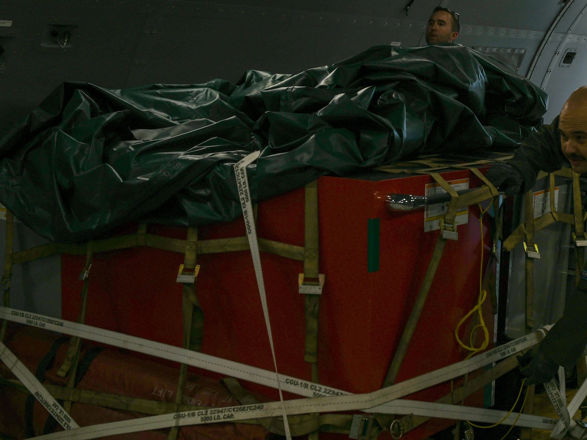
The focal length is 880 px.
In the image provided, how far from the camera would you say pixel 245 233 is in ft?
11.5

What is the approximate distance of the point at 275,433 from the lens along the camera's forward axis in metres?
3.37

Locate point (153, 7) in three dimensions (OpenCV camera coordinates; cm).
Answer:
(-80, -121, 509)

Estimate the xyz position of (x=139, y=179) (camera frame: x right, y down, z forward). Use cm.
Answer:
(-61, -16, 354)

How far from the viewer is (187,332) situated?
3621mm

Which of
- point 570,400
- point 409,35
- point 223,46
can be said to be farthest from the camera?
point 409,35

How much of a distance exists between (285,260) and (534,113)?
1.62 m

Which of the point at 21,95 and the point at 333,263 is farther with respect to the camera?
the point at 21,95

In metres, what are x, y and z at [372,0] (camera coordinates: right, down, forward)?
(0.57, -1.58, 6.43)

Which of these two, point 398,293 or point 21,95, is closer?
point 398,293

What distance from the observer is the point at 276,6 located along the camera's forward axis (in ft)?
19.0

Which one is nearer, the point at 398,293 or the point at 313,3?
the point at 398,293

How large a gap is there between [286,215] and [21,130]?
57.7 inches

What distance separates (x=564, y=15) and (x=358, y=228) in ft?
20.9

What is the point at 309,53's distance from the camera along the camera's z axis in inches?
250

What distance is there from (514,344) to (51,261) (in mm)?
2209

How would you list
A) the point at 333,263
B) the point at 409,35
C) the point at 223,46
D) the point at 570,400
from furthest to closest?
the point at 409,35 > the point at 223,46 > the point at 570,400 > the point at 333,263

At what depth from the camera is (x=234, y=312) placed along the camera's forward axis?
361 cm

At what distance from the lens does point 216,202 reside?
11.4 feet

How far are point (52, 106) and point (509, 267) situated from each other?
88.4 inches

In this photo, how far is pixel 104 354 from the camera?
3.90 meters

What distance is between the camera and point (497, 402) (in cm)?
417

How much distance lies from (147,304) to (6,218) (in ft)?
2.85
